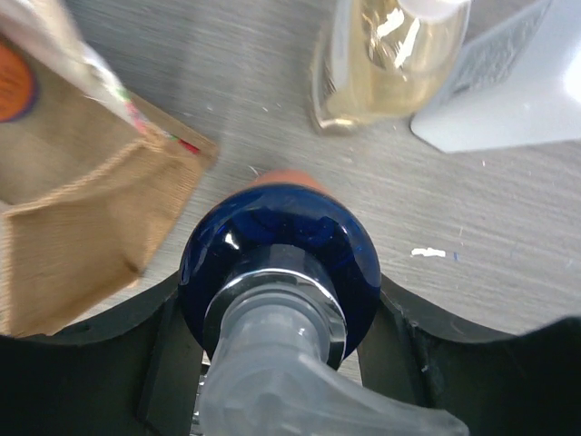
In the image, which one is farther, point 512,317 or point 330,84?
point 512,317

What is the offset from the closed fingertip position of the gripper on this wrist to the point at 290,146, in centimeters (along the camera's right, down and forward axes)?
(0.6, -8.0, 14.6)

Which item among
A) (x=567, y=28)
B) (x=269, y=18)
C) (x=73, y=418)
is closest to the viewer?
(x=73, y=418)

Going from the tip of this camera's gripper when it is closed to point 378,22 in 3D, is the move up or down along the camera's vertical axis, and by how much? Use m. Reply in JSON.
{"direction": "up", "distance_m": 0.100}

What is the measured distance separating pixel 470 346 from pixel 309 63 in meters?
0.281

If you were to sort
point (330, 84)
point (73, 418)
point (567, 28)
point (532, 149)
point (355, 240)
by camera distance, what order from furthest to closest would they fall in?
point (532, 149), point (330, 84), point (567, 28), point (355, 240), point (73, 418)

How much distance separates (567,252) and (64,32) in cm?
40.8

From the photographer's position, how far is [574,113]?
157mm

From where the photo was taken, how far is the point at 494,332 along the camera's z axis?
0.072 meters

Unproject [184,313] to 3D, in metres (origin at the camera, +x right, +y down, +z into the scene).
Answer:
(-0.029, 0.026, 0.101)

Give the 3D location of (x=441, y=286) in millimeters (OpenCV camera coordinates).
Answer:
(141, 59, 322)

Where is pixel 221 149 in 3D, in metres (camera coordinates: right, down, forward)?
(-0.052, -0.059, 0.292)

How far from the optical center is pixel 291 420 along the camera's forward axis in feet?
0.207

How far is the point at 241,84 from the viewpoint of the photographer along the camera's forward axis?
286 mm

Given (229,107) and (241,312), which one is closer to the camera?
(241,312)

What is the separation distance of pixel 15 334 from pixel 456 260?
1.044 feet

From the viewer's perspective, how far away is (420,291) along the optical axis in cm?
32.1

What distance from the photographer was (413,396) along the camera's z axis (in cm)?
6.9

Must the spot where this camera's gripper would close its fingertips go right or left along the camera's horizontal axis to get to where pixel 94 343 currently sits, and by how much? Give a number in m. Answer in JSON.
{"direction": "left", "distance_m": 0.029}

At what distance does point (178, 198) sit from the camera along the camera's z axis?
0.925 feet

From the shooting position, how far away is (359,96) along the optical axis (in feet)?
0.556

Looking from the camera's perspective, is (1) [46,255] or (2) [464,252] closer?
(1) [46,255]

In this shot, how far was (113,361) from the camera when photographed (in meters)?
0.062

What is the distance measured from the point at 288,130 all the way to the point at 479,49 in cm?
14.6

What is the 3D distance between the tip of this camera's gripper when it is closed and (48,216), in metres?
0.113

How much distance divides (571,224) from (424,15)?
0.952 feet

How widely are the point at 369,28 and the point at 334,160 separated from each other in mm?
155
